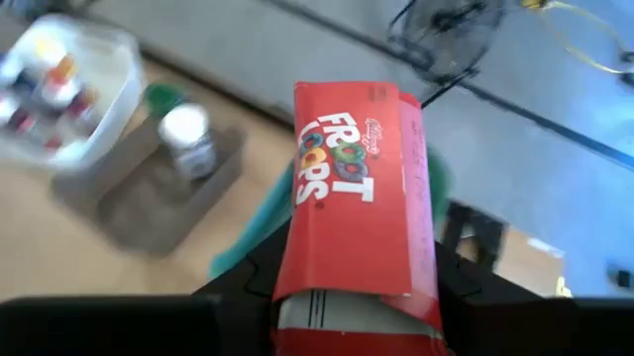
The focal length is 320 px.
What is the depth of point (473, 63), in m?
1.39
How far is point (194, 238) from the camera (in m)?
0.42
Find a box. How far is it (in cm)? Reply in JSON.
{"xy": [358, 293], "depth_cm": 6.0}
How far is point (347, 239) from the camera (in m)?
0.06
